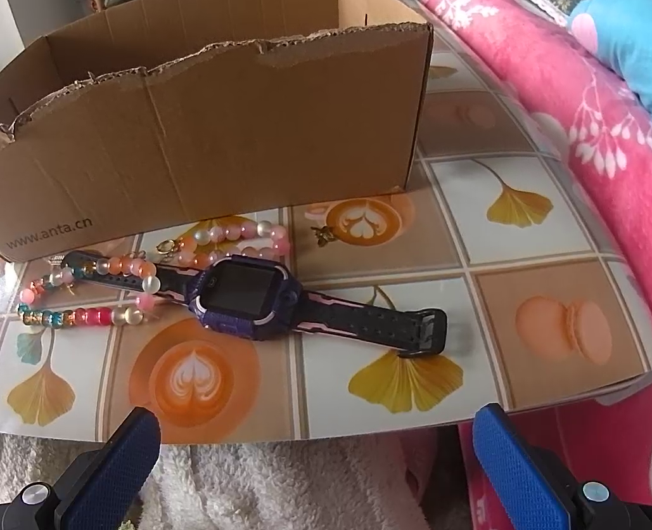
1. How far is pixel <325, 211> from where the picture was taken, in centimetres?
23.5
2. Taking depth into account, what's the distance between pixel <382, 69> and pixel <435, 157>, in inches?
4.2
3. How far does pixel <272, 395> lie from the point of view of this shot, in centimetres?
16.5
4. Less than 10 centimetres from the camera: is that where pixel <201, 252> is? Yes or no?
no
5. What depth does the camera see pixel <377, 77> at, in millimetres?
175
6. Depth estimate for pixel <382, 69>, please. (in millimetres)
172
